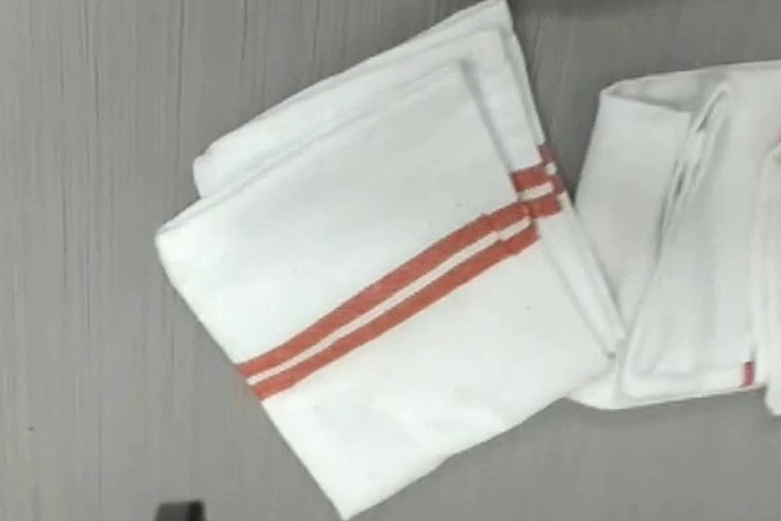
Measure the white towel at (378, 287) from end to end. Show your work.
True size ≈ 15.8 cm
Endpoints: (301, 145), (466, 449)
Apparent size = √((466 - 301)² + (449 - 145)²) = 346 px
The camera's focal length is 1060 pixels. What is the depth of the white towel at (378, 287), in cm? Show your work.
Distance = focal length · true size / apparent size = 1060 · 15.8 / 346 = 48.4 cm
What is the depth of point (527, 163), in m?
0.450
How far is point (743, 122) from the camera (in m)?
0.430
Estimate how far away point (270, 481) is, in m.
0.510
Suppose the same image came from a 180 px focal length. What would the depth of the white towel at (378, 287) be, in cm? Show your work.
Distance = focal length · true size / apparent size = 180 · 15.8 / 346 = 8.2 cm
